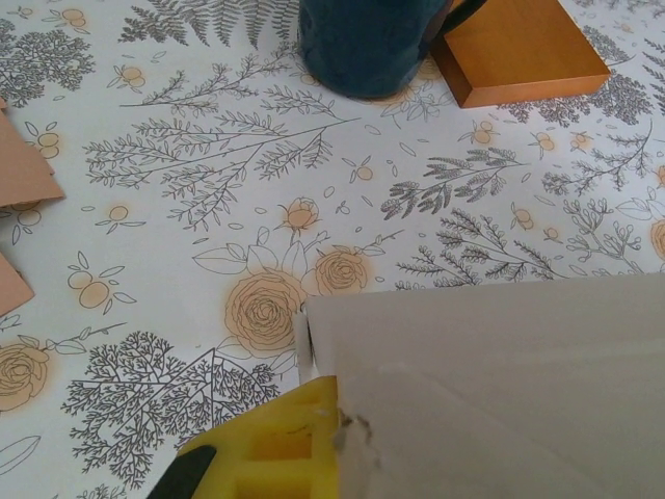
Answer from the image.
How far is the spot at pixel <191, 42> located from the spot at pixel <426, 274> (m)? A rough figure will do. Format: JSON Answer: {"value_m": 0.21}
Quick one: depth of the spot at pixel <328, 75> (m)? A rough figure will do. Format: JSON Answer: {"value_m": 0.25}
Could you estimate how far the spot at pixel <426, 274> is from the camera (m)? A rough figure will do. Format: JSON Answer: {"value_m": 0.22}
For this photo, is the spot at pixel <486, 190> or the spot at pixel <631, 26> closer to the camera? Format: JSON Answer: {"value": "spot at pixel <486, 190>"}
